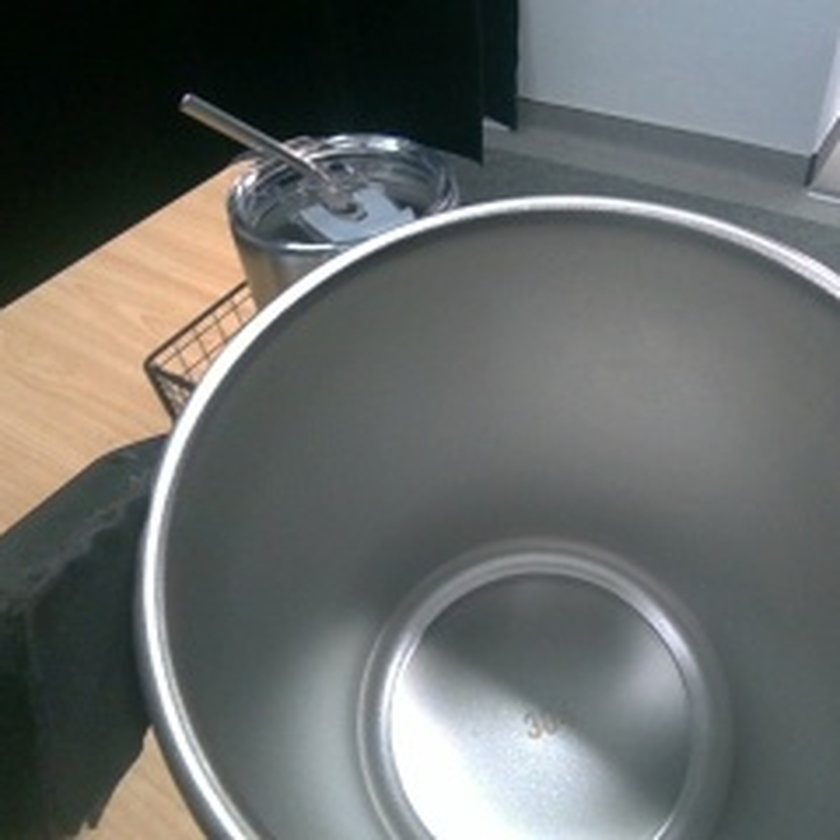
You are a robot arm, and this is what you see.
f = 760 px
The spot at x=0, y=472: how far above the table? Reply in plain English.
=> Measured up from the table, the spot at x=0, y=472 is at 0.0 cm.
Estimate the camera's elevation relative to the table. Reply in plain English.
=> The lens's height over the table is 30.8 cm.
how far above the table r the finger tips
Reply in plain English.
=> To bring its tips level with the table, the hand must descend 22.2 cm.
